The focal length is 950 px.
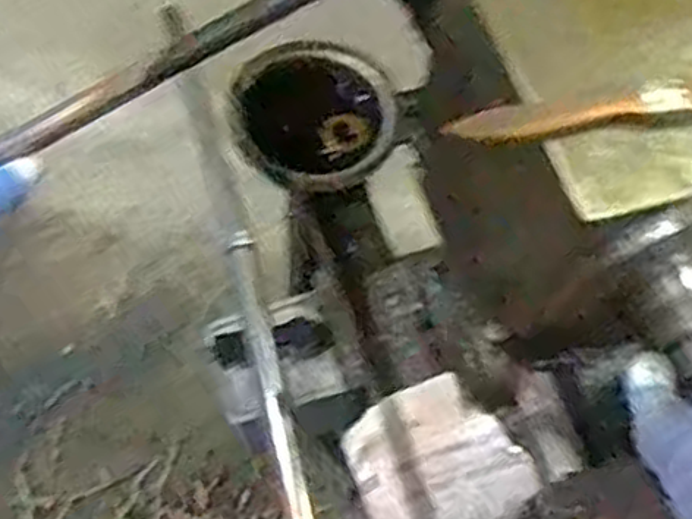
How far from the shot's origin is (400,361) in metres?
0.726

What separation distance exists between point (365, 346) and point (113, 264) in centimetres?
88.1

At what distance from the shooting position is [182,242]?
1.531 m

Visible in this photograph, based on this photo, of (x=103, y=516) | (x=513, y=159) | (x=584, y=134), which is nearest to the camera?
(x=584, y=134)

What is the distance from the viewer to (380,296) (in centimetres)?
74.2

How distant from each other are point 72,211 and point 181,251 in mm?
189

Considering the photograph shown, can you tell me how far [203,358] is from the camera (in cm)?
146.2

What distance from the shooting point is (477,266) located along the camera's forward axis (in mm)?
715

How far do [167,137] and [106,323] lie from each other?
317 millimetres

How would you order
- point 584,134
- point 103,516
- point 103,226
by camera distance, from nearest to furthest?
point 584,134
point 103,516
point 103,226

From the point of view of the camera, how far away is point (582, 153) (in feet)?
1.409

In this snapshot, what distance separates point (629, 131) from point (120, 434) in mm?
1128

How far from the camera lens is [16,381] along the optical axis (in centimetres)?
144.3

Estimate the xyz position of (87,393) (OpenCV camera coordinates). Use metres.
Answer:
(-0.394, 0.204, 1.434)

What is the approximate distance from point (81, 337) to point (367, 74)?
2.915 feet

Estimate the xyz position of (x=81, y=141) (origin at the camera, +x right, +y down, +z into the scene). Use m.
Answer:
(-0.434, -0.193, 1.544)

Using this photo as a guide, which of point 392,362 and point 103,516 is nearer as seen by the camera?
point 392,362

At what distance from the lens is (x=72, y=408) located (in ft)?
4.685

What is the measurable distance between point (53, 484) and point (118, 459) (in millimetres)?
97

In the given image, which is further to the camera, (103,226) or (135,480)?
(103,226)

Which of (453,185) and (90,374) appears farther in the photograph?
(90,374)

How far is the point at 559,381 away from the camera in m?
0.563

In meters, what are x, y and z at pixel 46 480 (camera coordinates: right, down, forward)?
(-0.437, 0.322, 1.374)
